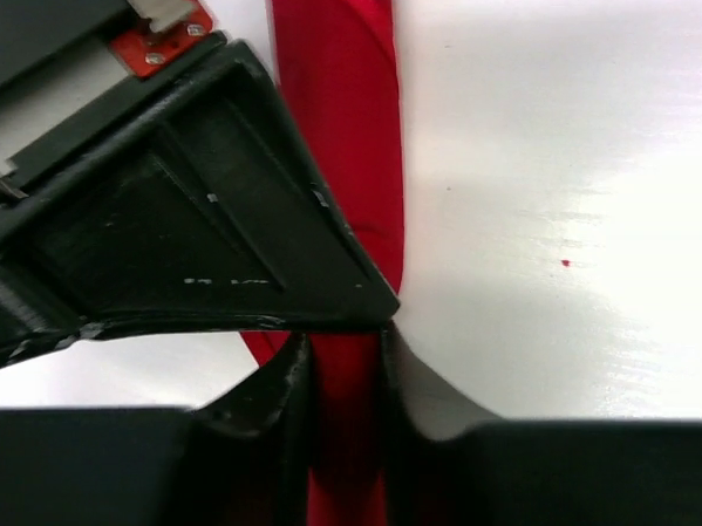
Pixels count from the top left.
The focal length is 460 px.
Q: Tell me which of the table at <554, 162> and the surface at <32, 114> is more distant from the lens.
A: The table at <554, 162>.
Q: Which one is closer up, the surface at <558, 260> or the surface at <324, 42>?
A: The surface at <558, 260>.
Q: Less than 33 cm from the camera: is that where the napkin at <343, 104> is? (yes/no)
A: Yes.
Q: How far into the scene is the surface at <125, 117>, counting from the camera? Roughly is fine.
A: 8 cm.
Q: Find the depth of the surface at <436, 89>. Roughly is fine.
A: 15 cm.
Q: Can you tell how far the surface at <472, 125> is from the camera? Roughly is fine.
A: 15 cm.
Q: Looking at this photo, what's the depth of the surface at <444, 13>? Roughly is fine.
A: 15 cm.
